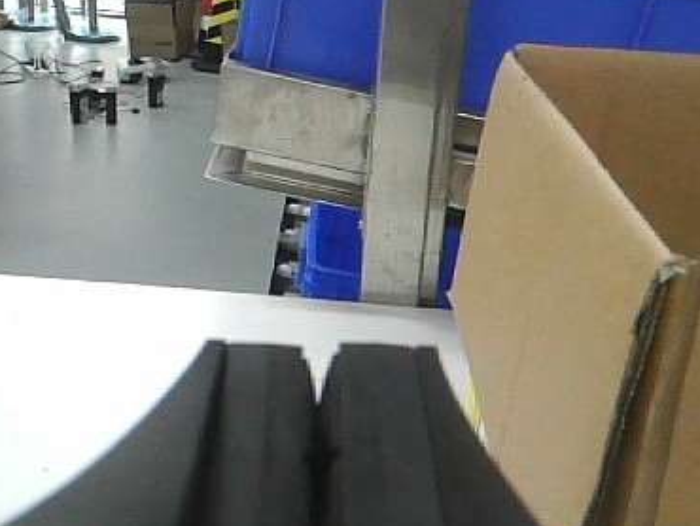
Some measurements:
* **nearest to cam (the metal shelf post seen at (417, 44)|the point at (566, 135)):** point at (566, 135)
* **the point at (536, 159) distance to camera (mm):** 362
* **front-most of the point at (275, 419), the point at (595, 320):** point at (275, 419)
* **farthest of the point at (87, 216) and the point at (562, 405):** point at (87, 216)
